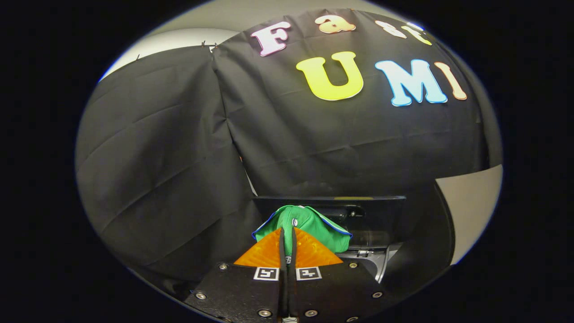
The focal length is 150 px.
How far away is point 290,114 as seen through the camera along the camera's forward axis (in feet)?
2.35

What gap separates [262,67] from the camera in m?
0.62

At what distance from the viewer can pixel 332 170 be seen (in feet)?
2.55

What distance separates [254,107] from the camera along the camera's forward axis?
70.7 cm

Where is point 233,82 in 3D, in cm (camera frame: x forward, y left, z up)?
(66.3, 33.0, 56.3)

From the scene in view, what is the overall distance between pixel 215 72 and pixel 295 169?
2.934 ft

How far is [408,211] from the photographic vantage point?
67.0 cm

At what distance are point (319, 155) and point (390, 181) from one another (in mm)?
440

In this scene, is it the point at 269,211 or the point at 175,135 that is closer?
the point at 269,211

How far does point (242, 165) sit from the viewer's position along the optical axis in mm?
795

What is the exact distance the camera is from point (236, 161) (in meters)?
0.77

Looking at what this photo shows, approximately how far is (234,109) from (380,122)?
78.0cm

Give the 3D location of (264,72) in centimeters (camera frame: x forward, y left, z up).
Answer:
(63.9, 14.8, 59.8)

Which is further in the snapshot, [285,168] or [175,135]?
[285,168]

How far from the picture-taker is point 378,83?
514mm

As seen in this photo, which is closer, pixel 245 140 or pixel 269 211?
pixel 269 211

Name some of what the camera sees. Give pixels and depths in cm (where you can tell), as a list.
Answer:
- green garment (313,227)
- washing machine (381,224): 26.3 cm

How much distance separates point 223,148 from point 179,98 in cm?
43.8
